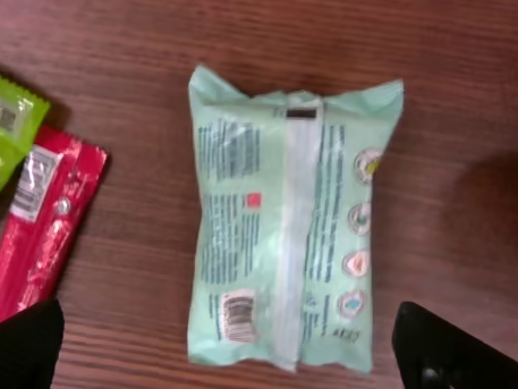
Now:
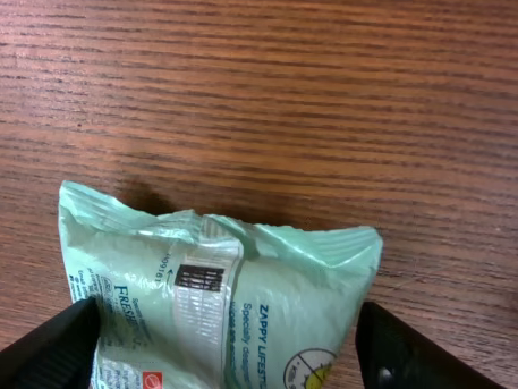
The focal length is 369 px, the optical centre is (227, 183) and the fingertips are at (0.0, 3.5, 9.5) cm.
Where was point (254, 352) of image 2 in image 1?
[335, 153]
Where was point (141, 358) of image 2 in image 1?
[246, 185]
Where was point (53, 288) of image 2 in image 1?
[158, 162]
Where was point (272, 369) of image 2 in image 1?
[347, 162]
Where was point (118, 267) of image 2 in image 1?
[243, 114]
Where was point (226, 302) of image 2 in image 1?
[320, 125]
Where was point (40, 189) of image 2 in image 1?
[158, 86]
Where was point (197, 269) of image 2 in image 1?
[299, 110]
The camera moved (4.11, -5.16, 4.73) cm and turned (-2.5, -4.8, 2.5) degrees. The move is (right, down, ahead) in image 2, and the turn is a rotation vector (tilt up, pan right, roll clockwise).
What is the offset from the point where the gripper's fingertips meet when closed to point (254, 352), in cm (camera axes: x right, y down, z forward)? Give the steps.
In image 1: (335, 153)
Lens distortion: small
Corrected for the turn = (335, 153) rotated by (2.5, 4.8, -2.5) degrees = (368, 130)
Shift in y = 130 - 352 = -222 px
Pixels from centre = 130 - 183 = -53 px
Depth = (focal length · move down - pixels from centre · move ahead) / shift = (369 · (-5.16) - (-53) · 4.73) / (-222) = (-1904.04 - (-250.69)) / (-222) = -1653.35 / (-222) = 7.4 cm
Right of the camera = (x - centre x) · depth / focal length = (254 - 227) · 7.4 / 369 = 0.5 cm
Down from the camera = (y - centre y) · depth / focal length = (352 - 183) · 7.4 / 369 = 3.4 cm
Offset = (right, down, depth) - fingertips = (0.5, 3.4, 7.4) - (0.0, 3.5, 9.5) = (0.5, -0.1, -2.1) cm
Is that point where the fingertips would close? yes
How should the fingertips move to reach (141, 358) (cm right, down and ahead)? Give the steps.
In image 1: (246, 185)
Lens distortion: small
Corrected for the turn = (246, 185) rotated by (2.5, 4.8, -2.5) degrees = (277, 167)
Shift in y = 167 - 358 = -191 px
Pixels from centre = 167 - 183 = -16 px
Depth = (focal length · move down - pixels from centre · move ahead) / shift = (369 · (-5.16) - (-16) · 4.73) / (-191) = (-1904.04 - (-75.68)) / (-191) = -1828.36 / (-191) = 9.6 cm
Right of the camera = (x - centre x) · depth / focal length = (141 - 227) · 9.6 / 369 = -2.2 cm
Down from the camera = (y - centre y) · depth / focal length = (358 - 183) · 9.6 / 369 = 4.6 cm
Offset = (right, down, depth) - fingertips = (-2.2, 4.6, 9.6) - (0.0, 3.5, 9.5) = (-2.2, 1.1, 0.1) cm
Is that point where the fingertips would close? maybe
